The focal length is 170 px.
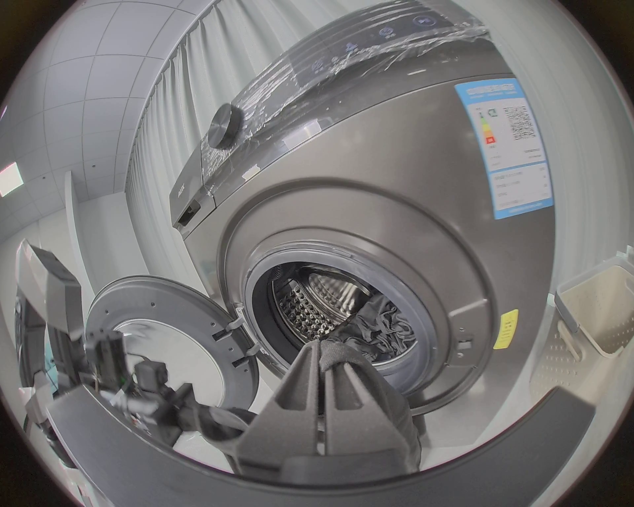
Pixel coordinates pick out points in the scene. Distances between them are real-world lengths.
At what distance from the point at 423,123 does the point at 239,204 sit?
219 millimetres

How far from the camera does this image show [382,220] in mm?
150

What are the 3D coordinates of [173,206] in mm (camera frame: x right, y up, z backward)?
(-329, 107, -313)

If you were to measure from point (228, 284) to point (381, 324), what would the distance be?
0.353 metres

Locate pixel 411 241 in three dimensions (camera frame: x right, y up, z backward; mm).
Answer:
(85, 11, -144)

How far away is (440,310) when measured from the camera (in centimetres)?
15.3

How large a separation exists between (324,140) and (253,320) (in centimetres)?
32.4

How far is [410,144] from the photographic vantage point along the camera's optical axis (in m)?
0.109

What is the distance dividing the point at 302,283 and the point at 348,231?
496mm

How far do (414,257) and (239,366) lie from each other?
39.9 centimetres

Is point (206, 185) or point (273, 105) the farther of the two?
point (206, 185)

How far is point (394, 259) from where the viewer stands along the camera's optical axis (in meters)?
0.161

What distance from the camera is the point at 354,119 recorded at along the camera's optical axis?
11.9 cm

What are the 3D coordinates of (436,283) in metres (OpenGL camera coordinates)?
(0.116, -0.029, -0.147)

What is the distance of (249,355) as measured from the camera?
1.096ft

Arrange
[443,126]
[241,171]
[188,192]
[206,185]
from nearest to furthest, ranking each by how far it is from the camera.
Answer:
1. [443,126]
2. [241,171]
3. [206,185]
4. [188,192]

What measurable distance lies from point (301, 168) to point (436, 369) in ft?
0.961

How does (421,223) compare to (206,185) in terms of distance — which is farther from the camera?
(206,185)

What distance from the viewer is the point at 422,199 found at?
0.402 ft

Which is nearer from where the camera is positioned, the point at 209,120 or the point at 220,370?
the point at 220,370

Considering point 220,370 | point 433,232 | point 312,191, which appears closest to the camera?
point 433,232

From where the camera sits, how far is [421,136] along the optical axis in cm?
10.3

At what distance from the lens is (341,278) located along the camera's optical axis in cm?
54.3
